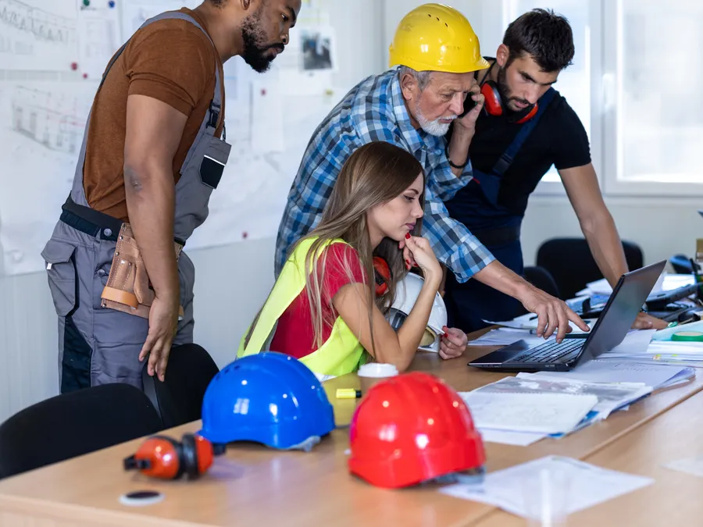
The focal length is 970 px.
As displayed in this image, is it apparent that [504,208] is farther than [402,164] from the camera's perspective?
Yes

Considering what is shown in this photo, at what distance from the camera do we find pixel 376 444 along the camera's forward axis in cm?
133

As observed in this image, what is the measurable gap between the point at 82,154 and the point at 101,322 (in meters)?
0.40

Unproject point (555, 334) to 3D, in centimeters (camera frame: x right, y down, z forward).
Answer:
(53, 19, 252)

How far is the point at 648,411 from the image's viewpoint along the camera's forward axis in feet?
5.63

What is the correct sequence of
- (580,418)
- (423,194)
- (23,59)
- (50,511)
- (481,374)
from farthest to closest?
(23,59), (423,194), (481,374), (580,418), (50,511)

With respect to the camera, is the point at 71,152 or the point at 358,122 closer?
the point at 358,122

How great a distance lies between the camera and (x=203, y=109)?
2.31 m

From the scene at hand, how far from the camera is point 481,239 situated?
317 cm

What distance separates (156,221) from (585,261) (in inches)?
97.7

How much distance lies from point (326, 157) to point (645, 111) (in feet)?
8.20

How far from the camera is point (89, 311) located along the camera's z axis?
7.55 ft

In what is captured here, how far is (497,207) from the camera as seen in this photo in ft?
10.4

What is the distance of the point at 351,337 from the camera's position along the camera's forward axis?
2172 millimetres

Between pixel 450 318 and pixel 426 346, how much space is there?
0.71 m

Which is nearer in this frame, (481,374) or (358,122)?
(481,374)

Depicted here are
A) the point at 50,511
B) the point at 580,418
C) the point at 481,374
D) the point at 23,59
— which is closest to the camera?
the point at 50,511

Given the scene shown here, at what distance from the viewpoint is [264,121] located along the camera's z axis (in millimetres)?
4070

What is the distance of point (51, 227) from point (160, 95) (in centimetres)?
117

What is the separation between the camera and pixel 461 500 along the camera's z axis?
4.15 feet

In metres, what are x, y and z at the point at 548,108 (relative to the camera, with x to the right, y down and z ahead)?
(0.62, -0.49, 3.03)

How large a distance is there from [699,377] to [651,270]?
1.06ft

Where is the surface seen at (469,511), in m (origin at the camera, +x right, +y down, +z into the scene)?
(0.15, 0.32, 1.23)
